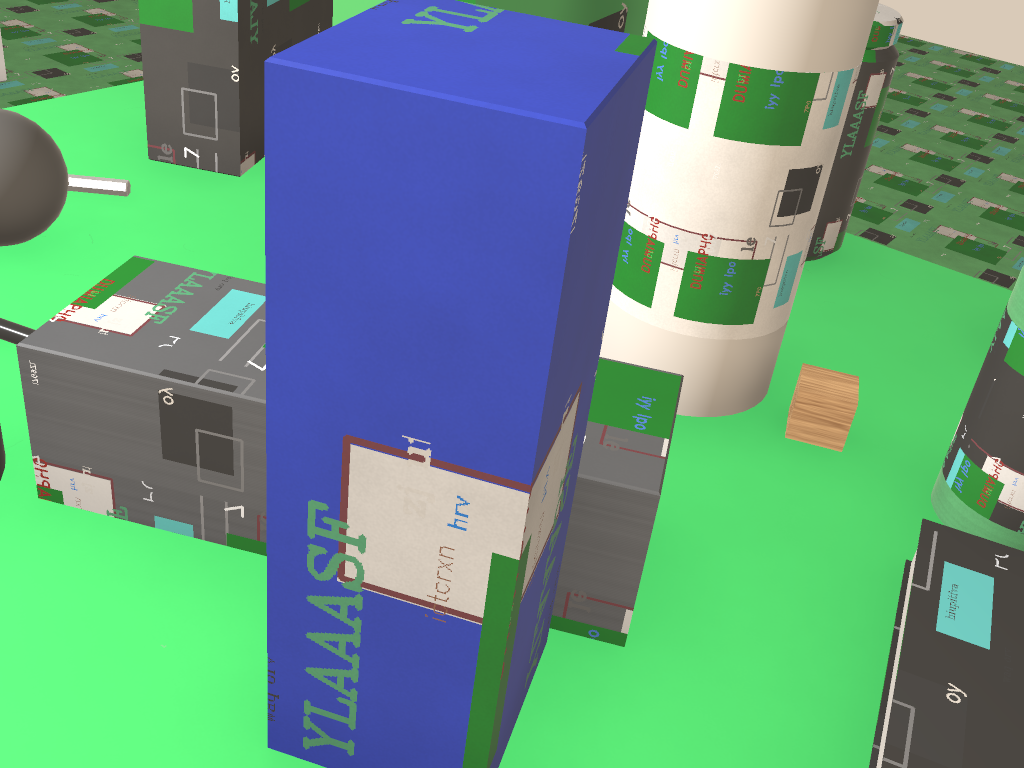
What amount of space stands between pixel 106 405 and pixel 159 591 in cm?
6.3

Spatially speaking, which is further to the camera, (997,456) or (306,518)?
(997,456)

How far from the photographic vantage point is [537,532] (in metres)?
0.27

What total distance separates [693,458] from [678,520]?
0.145ft

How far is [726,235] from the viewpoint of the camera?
1.434 ft

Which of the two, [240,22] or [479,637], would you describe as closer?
[479,637]

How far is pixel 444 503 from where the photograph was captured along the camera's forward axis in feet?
0.80

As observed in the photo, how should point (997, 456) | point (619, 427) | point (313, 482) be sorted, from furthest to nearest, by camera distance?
point (997, 456), point (619, 427), point (313, 482)

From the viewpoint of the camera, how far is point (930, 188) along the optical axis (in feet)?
9.60

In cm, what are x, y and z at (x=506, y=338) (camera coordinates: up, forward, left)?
(0.9, 21.9, 0.1)

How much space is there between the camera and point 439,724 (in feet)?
0.92

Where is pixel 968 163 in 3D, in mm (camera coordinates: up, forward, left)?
(640, 3149, -1324)

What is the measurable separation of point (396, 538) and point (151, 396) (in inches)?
5.31

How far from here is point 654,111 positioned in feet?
1.42

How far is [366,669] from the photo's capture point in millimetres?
280

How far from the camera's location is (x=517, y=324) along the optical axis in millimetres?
217

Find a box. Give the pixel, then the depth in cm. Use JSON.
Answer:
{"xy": [431, 363], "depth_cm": 22.8}

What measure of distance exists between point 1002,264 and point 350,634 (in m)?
2.57
